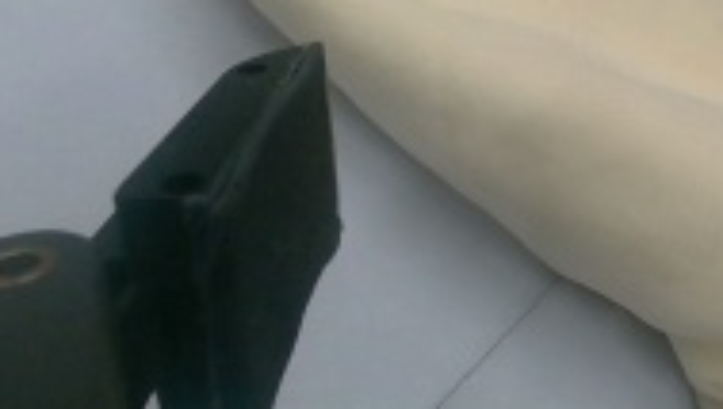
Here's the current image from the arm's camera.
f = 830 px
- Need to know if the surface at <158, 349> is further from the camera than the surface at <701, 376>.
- No.
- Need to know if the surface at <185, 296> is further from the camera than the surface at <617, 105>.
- No.
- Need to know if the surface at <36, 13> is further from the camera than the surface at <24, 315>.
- Yes.
